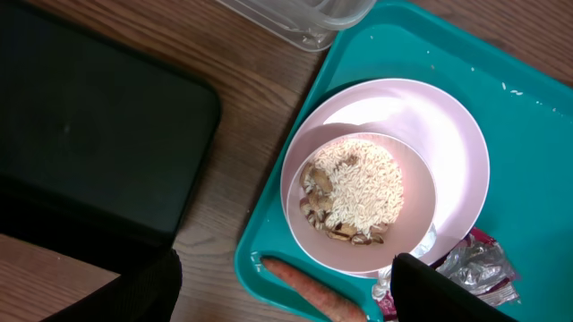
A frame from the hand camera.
how far ahead of the gripper tips is the smooth orange carrot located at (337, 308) along its axis
Round it. Answer in a sentence.
Counting only the direction the gripper points, the smooth orange carrot is ahead of the jaw tips by 5 inches.
How far to the left or right of where the gripper is pointing is the smooth orange carrot? Round it. Answer in a sentence.
The arm's lateral step to align the jaws with the smooth orange carrot is 2 inches to the right.
